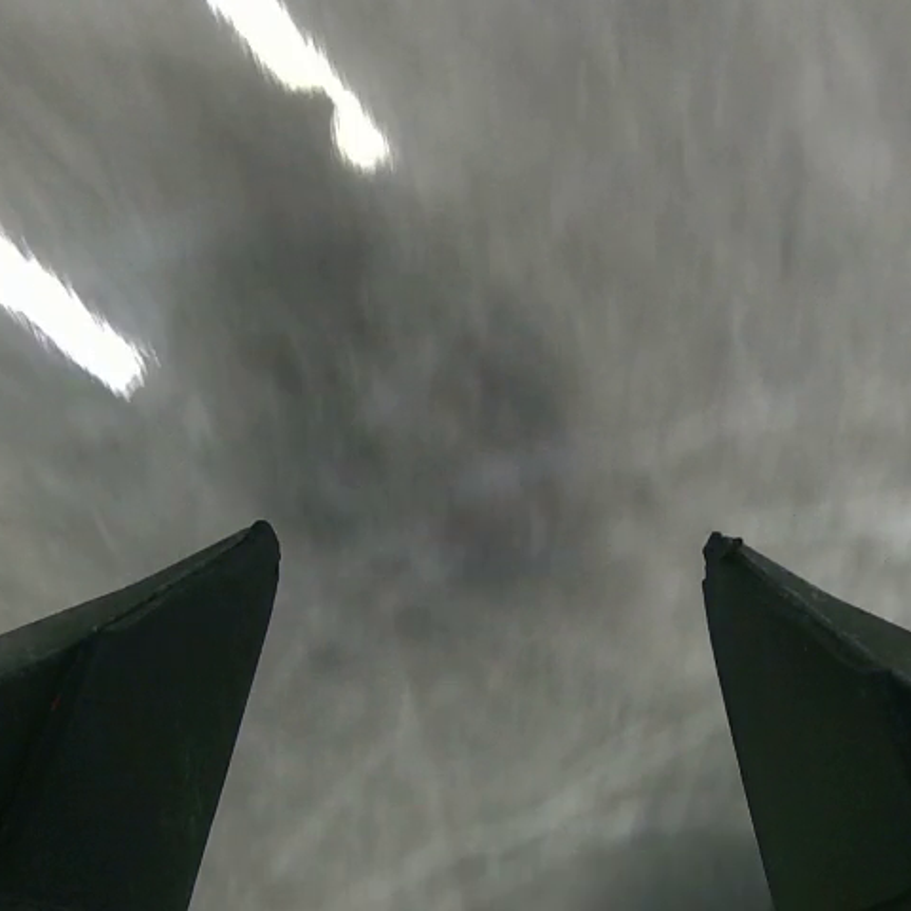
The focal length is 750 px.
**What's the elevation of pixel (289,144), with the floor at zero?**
~0.0 centimeters.

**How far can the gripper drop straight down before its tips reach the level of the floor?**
~6.8 centimeters.

